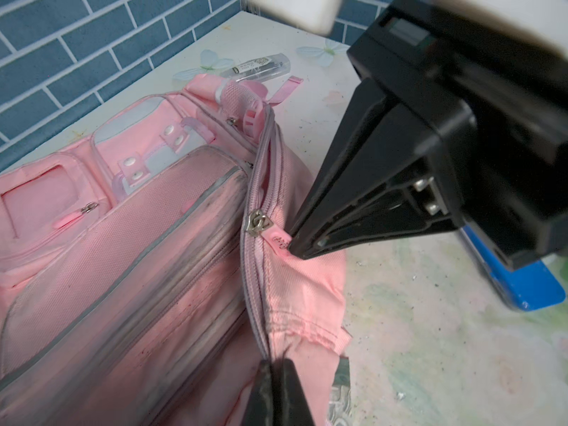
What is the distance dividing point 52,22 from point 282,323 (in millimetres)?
537

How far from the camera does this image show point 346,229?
0.128 m

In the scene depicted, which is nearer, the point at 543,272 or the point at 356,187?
the point at 356,187

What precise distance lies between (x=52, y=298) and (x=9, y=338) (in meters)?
0.039

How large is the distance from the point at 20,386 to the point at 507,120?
27.7cm

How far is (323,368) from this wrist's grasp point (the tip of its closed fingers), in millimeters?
28

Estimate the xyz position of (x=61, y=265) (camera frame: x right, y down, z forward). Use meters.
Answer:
(-0.197, 0.043, 0.200)

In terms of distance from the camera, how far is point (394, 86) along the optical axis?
0.296 feet

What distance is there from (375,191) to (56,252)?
288 millimetres

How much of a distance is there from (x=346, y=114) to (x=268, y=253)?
68 mm

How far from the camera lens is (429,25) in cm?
9.3

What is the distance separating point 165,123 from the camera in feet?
0.994

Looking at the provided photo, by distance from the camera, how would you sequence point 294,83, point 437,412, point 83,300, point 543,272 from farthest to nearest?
point 294,83
point 543,272
point 437,412
point 83,300

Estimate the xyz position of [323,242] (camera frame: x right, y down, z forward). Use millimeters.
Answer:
(21, 15, 126)

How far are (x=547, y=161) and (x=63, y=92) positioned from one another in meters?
0.588

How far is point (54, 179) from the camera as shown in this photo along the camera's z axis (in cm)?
28.0

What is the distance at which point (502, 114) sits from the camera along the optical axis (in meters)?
0.071

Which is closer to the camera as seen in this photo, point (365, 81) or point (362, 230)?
point (365, 81)

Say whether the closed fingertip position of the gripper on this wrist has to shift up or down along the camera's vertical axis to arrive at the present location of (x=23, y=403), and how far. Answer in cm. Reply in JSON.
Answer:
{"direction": "down", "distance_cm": 5.4}

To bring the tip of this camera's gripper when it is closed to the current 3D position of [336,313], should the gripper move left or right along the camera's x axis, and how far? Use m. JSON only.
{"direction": "right", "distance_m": 0.033}

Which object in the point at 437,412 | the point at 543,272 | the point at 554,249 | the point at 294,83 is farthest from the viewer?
the point at 294,83

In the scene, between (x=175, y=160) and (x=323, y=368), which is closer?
(x=323, y=368)

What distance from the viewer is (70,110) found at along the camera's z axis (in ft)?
1.394

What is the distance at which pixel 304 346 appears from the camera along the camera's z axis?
0.101 m

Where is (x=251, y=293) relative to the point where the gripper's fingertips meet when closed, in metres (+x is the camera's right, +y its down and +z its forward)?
(-0.010, -0.025, 0.012)

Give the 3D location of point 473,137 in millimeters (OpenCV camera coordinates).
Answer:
(58, -21, 78)

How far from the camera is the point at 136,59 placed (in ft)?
1.593
